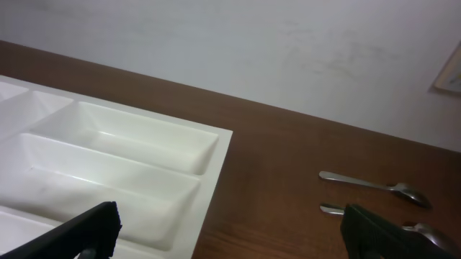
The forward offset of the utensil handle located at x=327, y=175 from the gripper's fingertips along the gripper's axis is 0.26 m.
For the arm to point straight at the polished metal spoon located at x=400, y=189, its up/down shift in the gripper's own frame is 0.19 m down.
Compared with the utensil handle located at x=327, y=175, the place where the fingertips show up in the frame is lower.
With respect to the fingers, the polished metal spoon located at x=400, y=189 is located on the right.
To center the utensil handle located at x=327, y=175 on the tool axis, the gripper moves 0.17 m to the right and 0.17 m down.
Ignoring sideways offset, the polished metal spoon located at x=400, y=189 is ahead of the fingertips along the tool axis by 0.24 m.
